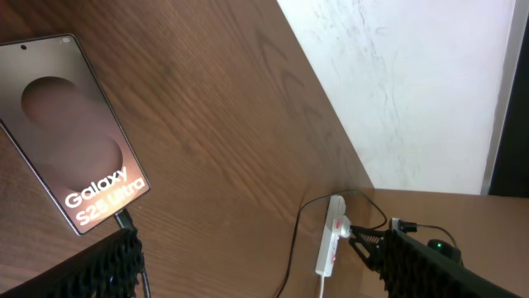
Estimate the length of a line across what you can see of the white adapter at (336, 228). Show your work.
Physical size: about 20.5 cm
Edge pixels: (327, 277), (343, 198)
Size in pixels = sqrt((343 - 327)^2 + (277 - 198)^2) = 81 px
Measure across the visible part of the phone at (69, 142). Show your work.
Physical size: about 15.9 cm
Edge pixels: (18, 41), (107, 217)
Size in pixels = sqrt((107 - 18)^2 + (217 - 41)^2) = 197 px
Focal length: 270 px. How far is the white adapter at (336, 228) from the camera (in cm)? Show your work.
Distance = focal length * physical size / size in pixels = 270 * 20.5 / 81 = 68.3 cm
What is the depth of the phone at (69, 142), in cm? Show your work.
Distance = focal length * physical size / size in pixels = 270 * 15.9 / 197 = 21.8 cm
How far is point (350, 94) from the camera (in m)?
0.682
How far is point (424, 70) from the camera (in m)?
0.558
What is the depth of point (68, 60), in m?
0.226
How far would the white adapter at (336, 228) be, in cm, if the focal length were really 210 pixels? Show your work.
Distance = focal length * physical size / size in pixels = 210 * 20.5 / 81 = 53.1 cm
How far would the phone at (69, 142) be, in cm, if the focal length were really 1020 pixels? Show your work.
Distance = focal length * physical size / size in pixels = 1020 * 15.9 / 197 = 82.3 cm
